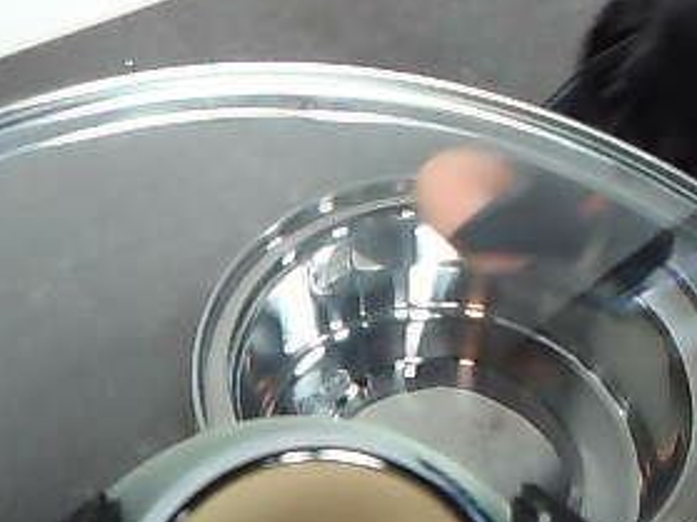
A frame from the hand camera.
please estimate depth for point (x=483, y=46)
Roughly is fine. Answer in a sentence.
The camera sees point (x=483, y=46) at a depth of 86 cm.
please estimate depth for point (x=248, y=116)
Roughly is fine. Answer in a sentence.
The camera sees point (x=248, y=116) at a depth of 24 cm.
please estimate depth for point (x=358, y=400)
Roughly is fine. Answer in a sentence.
The camera sees point (x=358, y=400) at a depth of 57 cm.
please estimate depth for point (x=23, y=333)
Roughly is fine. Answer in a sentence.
The camera sees point (x=23, y=333) at a depth of 67 cm.
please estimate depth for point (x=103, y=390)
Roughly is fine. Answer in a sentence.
The camera sees point (x=103, y=390) at a depth of 64 cm.
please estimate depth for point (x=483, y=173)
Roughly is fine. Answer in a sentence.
The camera sees point (x=483, y=173) at a depth of 26 cm.
